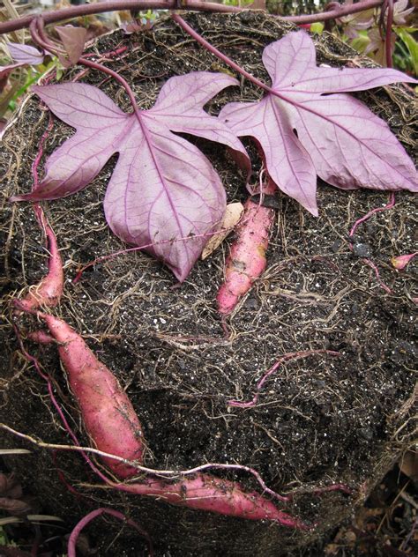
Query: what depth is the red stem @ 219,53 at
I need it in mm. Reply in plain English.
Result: The distance from the camera to the red stem @ 219,53 comes out to 528 mm.
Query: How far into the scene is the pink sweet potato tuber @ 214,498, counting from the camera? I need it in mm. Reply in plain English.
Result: Looking through the camera, the pink sweet potato tuber @ 214,498 is about 461 mm away.
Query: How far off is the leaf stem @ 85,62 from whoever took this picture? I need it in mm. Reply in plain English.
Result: The leaf stem @ 85,62 is at a depth of 519 mm.
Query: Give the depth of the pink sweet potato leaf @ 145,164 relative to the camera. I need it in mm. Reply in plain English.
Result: Measured from the camera, the pink sweet potato leaf @ 145,164 is 496 mm away.
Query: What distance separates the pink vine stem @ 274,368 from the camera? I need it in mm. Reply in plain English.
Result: The pink vine stem @ 274,368 lies at roughly 468 mm from the camera.
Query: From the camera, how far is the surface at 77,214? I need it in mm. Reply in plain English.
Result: Seen from the camera, the surface at 77,214 lies at a depth of 500 mm.
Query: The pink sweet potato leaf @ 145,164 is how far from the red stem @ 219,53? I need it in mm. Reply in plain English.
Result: Measured point to point, the red stem @ 219,53 and the pink sweet potato leaf @ 145,164 are 92 mm apart.
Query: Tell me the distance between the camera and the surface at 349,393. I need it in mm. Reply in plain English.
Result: In this image, the depth of the surface at 349,393 is roughly 480 mm.
